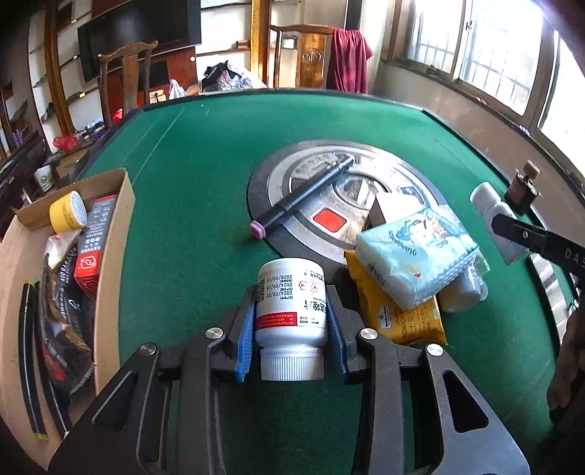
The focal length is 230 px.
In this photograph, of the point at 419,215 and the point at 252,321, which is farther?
the point at 419,215

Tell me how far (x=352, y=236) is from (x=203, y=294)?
4.85 inches

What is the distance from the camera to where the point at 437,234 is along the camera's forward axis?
0.120 meters

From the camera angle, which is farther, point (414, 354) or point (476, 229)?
point (476, 229)

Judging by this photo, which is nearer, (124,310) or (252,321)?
(252,321)

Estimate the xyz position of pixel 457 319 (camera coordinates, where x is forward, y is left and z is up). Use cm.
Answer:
(13.3, -13.2, -6.3)

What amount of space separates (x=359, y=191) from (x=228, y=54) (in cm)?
209.3

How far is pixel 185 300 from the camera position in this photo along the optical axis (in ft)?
0.451

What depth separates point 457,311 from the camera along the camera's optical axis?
12.6 centimetres

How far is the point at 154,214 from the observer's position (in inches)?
7.36

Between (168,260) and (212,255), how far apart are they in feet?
0.120

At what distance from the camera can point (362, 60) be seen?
0.832 m

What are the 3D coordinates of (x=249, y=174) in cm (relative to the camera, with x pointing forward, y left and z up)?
(23.0, 4.2, 6.8)

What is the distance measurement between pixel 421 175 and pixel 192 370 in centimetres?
31.5

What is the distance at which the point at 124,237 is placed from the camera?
158mm

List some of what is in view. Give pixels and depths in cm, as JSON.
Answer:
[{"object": "cardboard box", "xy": [117, 233], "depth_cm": 14.1}]

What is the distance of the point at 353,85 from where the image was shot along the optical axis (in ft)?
3.066

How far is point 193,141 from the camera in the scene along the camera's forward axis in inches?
11.18
